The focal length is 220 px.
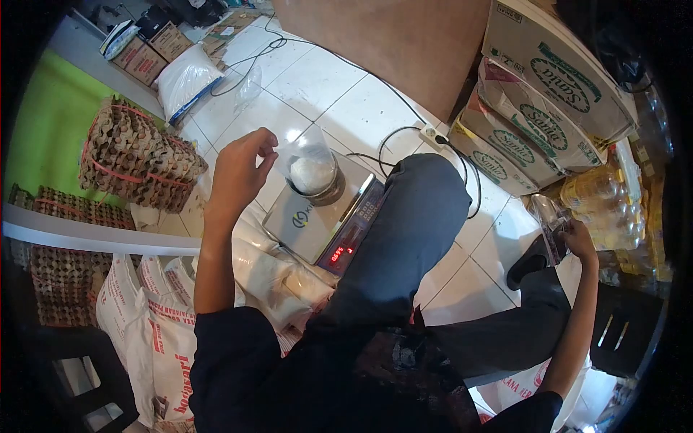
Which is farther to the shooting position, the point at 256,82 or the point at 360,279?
the point at 256,82

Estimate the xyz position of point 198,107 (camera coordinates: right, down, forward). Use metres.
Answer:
(-0.893, -0.662, 1.037)

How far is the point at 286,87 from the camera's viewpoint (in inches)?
36.29

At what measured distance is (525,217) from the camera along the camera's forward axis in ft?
2.141

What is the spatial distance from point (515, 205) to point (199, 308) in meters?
1.002

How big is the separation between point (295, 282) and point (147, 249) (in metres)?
0.511

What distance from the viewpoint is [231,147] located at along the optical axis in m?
0.250

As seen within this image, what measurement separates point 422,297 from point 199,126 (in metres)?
1.386

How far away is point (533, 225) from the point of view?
0.641m

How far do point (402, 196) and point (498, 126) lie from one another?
18.71 inches

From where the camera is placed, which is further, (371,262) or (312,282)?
(312,282)

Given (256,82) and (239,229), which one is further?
(256,82)

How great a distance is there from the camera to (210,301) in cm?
28.1

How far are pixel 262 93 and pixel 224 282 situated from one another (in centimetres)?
98.6

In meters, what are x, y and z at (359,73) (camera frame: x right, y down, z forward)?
(0.080, -0.648, 0.867)

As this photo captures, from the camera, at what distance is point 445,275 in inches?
27.22

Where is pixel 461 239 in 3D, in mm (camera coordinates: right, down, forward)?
(420, 86, 700)

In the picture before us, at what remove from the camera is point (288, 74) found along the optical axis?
93.7cm

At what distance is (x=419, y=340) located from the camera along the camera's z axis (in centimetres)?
37.6

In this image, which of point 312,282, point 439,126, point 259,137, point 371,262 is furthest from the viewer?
point 439,126

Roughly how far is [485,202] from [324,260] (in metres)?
0.617

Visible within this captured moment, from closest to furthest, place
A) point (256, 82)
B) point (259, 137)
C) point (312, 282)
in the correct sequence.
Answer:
point (259, 137) → point (312, 282) → point (256, 82)

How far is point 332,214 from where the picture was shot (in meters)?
0.669
